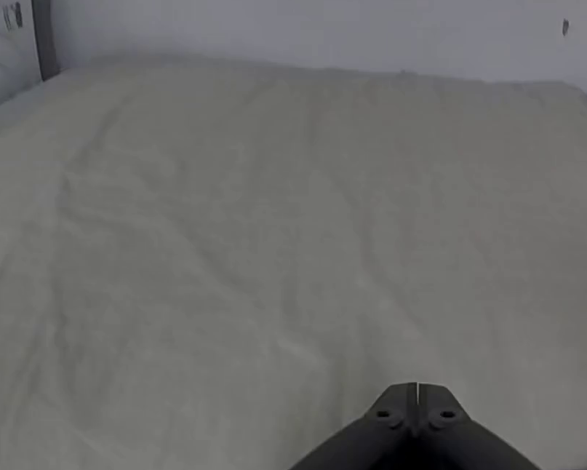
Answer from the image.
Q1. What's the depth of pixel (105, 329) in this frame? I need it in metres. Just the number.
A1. 0.335

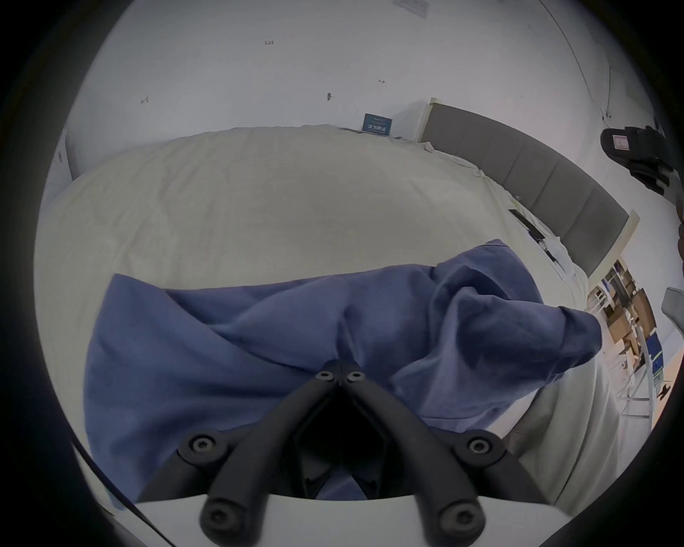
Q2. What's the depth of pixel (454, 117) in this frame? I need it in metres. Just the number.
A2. 0.721

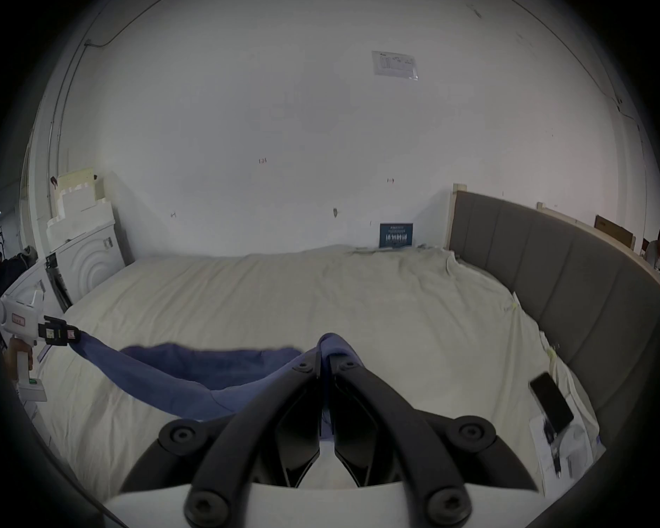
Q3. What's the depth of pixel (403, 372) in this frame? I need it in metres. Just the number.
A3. 0.325

